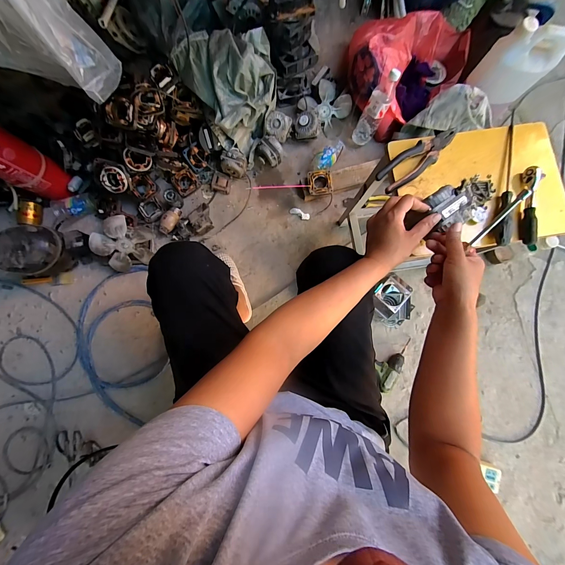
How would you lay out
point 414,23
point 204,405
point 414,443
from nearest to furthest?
point 204,405 < point 414,443 < point 414,23

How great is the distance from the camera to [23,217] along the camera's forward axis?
0.87 meters

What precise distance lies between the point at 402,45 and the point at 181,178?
82.1cm

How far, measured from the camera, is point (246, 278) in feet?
3.05

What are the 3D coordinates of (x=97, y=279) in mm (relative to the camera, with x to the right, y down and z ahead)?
(-639, -10, 905)

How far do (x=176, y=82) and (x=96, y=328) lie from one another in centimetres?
83.9

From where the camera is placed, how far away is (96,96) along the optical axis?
51.0cm

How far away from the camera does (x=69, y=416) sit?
882 millimetres

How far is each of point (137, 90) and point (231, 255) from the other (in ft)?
1.84

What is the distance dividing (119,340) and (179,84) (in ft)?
2.79

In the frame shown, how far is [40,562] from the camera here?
0.13m

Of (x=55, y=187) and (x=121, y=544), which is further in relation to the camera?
(x=55, y=187)

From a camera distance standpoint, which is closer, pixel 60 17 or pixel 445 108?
pixel 60 17

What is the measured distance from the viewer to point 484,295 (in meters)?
0.94

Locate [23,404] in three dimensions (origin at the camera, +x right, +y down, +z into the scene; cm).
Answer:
(-87.1, 40.9, 88.2)

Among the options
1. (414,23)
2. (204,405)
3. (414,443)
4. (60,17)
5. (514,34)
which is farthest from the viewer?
(414,23)

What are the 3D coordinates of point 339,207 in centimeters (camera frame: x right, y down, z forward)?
(20.9, -27.3, 95.4)

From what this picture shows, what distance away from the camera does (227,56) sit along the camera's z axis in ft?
2.41

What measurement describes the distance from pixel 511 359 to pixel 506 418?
0.20 meters

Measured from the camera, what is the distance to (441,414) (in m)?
0.36

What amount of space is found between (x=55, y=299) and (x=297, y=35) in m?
1.17

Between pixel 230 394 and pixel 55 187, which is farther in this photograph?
pixel 55 187

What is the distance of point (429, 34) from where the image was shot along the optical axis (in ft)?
2.79
